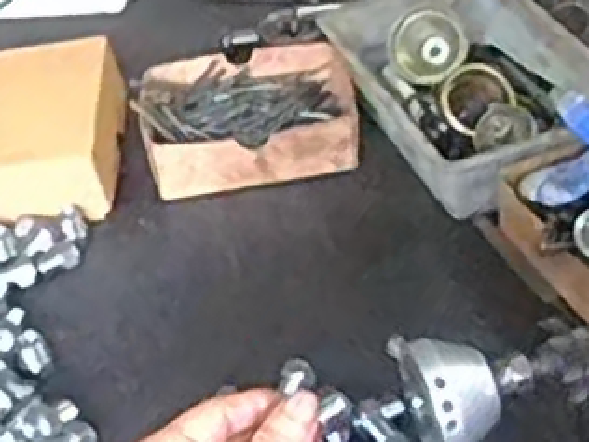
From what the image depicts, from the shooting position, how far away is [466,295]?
2.498 ft

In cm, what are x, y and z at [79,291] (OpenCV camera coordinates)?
(-15.4, 5.0, 78.2)

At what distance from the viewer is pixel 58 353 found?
73.3 centimetres

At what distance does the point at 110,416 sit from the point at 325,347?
0.496 ft

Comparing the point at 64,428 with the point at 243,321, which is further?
the point at 243,321

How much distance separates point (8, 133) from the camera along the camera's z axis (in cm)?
82.1

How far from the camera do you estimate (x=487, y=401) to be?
0.457 meters

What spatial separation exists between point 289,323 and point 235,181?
0.144 meters

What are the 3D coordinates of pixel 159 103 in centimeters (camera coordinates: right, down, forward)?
(-11.1, -9.8, 88.3)

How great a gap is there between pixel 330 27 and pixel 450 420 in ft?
1.741

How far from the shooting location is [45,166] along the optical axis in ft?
2.673

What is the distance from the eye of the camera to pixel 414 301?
2.512 ft

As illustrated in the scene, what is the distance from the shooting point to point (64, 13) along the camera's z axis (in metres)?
1.094

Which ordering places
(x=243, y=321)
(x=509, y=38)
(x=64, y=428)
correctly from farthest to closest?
(x=509, y=38) > (x=243, y=321) > (x=64, y=428)

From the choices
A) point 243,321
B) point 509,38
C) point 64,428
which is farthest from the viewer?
point 509,38

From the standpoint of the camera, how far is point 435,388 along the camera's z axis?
0.453 metres

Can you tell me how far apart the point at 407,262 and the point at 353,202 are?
0.246ft

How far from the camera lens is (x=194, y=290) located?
0.786 meters

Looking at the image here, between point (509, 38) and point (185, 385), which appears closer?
point (185, 385)

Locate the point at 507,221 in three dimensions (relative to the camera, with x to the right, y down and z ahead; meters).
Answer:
(0.155, -0.001, 0.774)

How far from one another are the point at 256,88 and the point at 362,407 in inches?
13.51

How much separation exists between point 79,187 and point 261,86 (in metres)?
0.185
